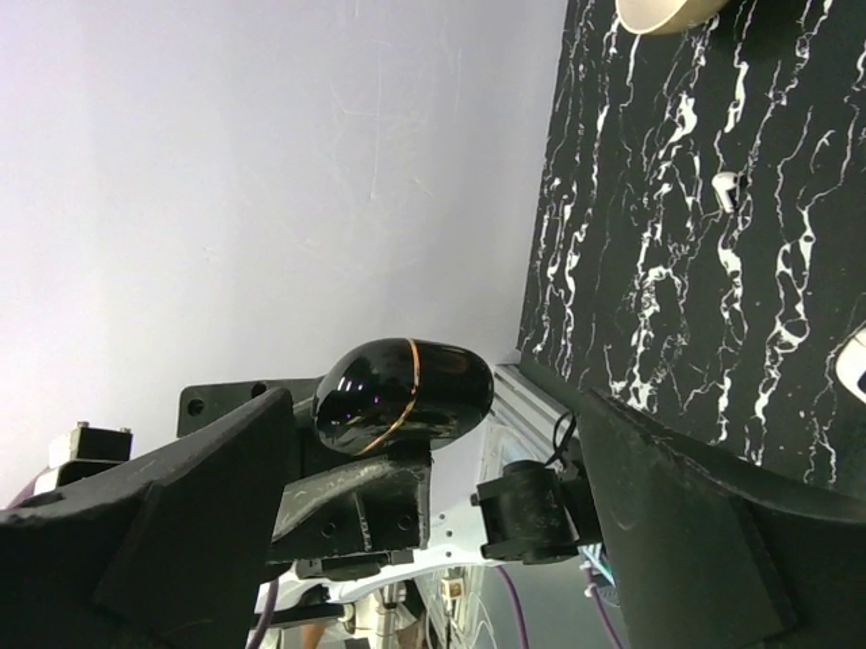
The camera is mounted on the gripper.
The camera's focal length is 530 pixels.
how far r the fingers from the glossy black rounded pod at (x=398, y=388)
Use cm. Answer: 2.4
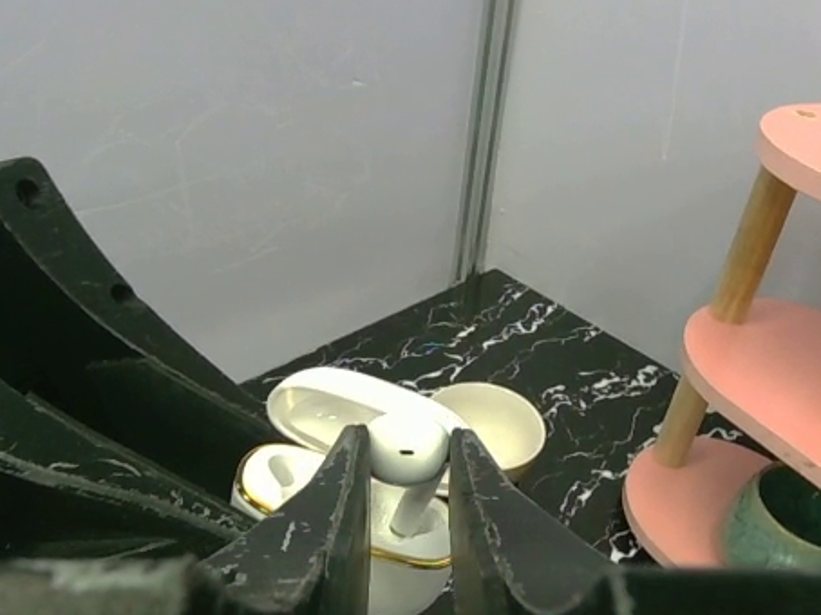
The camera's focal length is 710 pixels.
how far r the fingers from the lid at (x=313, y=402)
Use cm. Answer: 2.9
